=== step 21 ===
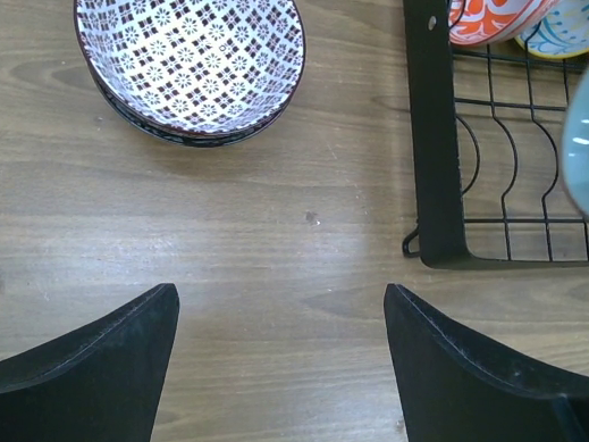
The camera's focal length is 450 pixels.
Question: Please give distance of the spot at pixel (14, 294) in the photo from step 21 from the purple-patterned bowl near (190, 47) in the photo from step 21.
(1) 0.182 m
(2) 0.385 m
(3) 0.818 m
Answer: (1)

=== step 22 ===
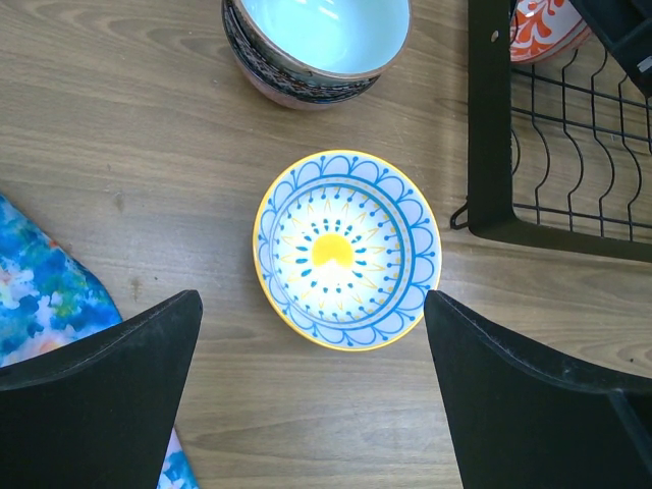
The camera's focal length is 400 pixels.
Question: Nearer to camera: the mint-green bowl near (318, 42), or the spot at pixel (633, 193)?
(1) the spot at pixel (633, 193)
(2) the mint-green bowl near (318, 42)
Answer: (2)

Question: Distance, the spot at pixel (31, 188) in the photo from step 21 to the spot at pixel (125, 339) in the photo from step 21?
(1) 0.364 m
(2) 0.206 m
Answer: (2)

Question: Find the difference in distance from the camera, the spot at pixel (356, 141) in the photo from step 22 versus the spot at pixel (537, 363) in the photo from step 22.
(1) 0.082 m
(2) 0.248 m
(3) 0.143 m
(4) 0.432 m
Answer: (2)

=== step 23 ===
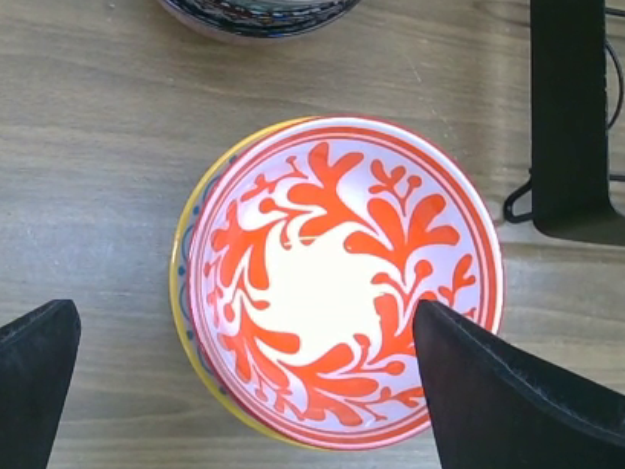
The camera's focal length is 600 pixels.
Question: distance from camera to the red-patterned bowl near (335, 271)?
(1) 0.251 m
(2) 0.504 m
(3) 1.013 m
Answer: (1)

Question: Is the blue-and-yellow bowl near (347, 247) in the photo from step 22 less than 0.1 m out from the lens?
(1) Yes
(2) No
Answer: (2)

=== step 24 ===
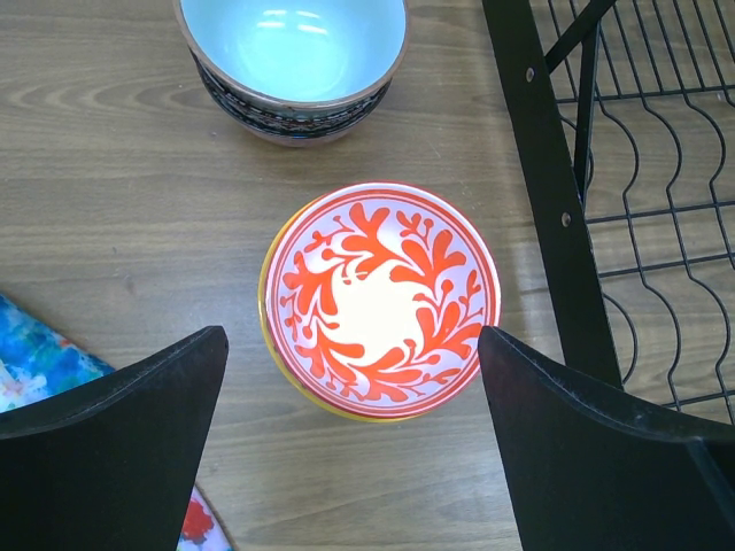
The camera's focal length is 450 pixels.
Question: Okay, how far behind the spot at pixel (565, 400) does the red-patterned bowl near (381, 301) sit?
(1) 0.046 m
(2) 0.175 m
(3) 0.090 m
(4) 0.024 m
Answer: (2)

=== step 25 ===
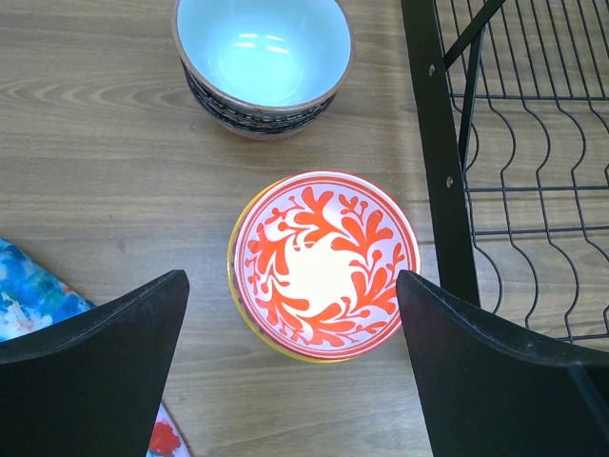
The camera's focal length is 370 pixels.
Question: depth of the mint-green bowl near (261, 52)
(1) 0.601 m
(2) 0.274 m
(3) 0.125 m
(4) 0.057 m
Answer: (2)

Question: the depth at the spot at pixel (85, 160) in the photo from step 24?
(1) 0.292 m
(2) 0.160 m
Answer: (1)

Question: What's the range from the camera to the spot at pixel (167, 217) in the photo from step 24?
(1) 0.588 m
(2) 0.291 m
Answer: (2)

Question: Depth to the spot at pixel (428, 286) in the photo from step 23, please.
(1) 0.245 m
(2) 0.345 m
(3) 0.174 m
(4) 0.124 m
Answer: (1)

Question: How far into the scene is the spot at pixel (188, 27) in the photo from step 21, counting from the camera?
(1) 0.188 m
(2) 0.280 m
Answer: (2)

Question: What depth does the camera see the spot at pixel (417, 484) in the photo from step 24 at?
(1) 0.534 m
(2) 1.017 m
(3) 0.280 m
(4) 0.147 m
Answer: (3)

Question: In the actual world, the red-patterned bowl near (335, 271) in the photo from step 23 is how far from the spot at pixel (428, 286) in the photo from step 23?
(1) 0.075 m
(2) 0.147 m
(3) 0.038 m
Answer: (3)

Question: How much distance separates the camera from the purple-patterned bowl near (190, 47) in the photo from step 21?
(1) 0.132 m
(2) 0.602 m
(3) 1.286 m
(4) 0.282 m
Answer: (4)

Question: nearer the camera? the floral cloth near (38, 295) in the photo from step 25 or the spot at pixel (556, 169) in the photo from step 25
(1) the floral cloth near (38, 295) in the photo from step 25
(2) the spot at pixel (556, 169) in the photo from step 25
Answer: (1)

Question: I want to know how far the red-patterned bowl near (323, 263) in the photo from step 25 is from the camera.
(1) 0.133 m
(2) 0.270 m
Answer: (2)

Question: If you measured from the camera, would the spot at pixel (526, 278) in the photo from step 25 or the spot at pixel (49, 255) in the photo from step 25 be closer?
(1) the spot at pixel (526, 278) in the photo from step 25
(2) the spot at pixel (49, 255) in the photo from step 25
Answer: (2)

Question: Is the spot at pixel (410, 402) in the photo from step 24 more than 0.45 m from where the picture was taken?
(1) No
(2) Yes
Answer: (1)

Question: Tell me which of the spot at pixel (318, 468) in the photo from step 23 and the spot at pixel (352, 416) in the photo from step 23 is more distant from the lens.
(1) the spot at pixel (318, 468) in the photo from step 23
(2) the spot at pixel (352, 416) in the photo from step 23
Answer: (1)

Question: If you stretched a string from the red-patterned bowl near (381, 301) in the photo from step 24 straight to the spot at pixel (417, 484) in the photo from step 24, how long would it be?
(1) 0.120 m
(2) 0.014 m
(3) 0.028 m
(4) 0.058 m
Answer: (1)

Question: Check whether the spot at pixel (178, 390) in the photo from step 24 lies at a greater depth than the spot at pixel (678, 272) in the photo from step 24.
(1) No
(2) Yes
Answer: (1)

